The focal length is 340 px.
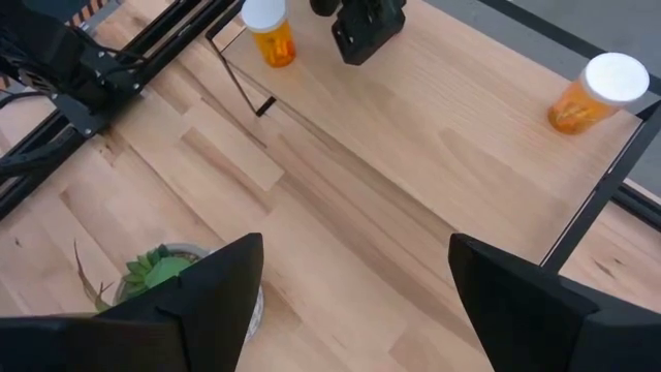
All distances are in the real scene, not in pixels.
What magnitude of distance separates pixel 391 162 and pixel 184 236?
0.333 metres

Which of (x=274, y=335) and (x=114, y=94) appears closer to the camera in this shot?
(x=274, y=335)

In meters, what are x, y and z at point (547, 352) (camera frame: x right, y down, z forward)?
(0.044, 0.033, 0.067)

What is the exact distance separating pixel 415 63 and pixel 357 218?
0.706 ft

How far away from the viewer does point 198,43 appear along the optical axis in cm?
59.9

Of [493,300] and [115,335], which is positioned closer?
[115,335]

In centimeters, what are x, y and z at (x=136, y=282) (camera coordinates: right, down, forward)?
(-18.9, 9.4, 33.1)

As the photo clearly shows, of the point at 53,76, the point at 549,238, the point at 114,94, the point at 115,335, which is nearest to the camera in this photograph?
the point at 115,335

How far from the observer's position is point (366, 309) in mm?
437

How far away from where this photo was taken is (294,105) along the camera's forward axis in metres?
0.367

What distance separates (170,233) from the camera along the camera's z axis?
0.500 m

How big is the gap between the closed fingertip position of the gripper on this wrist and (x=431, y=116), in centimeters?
27.0

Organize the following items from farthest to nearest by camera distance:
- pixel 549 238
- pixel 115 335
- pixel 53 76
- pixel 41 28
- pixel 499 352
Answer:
1. pixel 53 76
2. pixel 41 28
3. pixel 549 238
4. pixel 499 352
5. pixel 115 335

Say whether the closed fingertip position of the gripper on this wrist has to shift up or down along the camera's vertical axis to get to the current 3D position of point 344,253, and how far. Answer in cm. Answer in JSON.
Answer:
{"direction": "down", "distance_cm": 7.1}

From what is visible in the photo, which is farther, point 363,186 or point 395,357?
point 363,186

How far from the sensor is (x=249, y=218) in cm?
49.2

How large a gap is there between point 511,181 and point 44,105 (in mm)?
751

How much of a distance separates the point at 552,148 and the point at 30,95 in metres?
0.822

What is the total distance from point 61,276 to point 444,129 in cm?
57.6

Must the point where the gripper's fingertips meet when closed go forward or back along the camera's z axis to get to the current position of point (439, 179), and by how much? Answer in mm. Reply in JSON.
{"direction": "forward", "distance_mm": 216}

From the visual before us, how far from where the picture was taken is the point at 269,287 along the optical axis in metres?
0.460

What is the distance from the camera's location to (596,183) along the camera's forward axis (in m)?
0.306

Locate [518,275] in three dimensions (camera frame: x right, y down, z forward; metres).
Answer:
(0.043, 0.020, 0.075)

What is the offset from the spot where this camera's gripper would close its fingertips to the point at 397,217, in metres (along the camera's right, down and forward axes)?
(0.085, 0.022, 0.358)

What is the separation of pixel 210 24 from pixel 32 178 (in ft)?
1.289

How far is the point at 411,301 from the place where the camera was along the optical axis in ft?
1.423

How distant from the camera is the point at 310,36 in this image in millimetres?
391
